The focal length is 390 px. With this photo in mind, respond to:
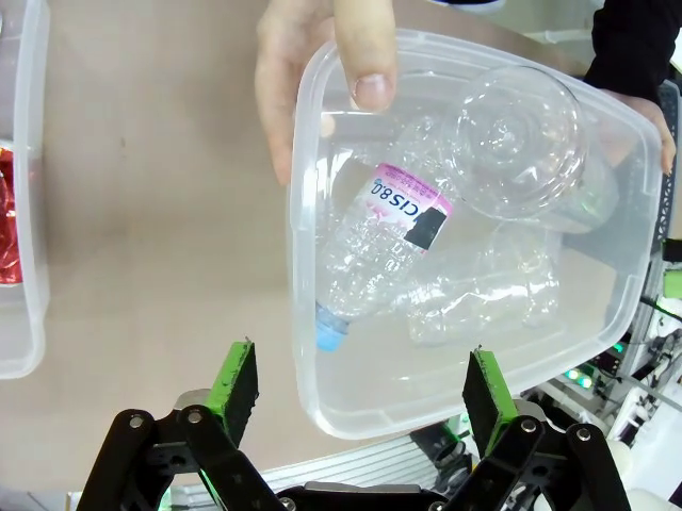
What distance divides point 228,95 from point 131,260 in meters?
0.181

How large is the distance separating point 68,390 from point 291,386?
0.269 meters

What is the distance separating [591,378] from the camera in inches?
67.73

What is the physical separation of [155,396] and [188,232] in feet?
0.639

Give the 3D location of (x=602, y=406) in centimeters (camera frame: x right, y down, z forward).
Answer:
(137.6, 76.4, 160.2)

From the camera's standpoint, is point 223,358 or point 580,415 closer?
point 223,358

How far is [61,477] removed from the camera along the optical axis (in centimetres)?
35.9

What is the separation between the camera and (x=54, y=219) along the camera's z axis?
0.954ft

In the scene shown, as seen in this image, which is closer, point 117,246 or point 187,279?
point 117,246

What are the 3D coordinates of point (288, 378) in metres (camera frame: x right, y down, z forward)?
(-0.063, 0.141, 0.446)

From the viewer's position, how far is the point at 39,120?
0.257m

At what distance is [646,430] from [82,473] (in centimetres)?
208.9

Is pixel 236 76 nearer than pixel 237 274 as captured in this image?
Yes

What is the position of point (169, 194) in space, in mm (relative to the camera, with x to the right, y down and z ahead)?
(-159, -62, 331)

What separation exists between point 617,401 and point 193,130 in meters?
2.139

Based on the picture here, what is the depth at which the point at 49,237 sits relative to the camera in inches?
11.55

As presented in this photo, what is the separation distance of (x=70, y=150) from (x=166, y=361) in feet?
0.779

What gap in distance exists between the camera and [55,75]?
0.819 feet

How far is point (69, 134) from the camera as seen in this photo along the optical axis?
27.4cm

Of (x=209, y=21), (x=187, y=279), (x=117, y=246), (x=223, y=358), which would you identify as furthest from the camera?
(x=223, y=358)

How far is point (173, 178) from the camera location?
328 mm

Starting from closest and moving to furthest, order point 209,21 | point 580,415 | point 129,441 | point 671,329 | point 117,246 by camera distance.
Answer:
point 129,441, point 209,21, point 117,246, point 671,329, point 580,415

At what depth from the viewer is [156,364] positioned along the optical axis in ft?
1.228
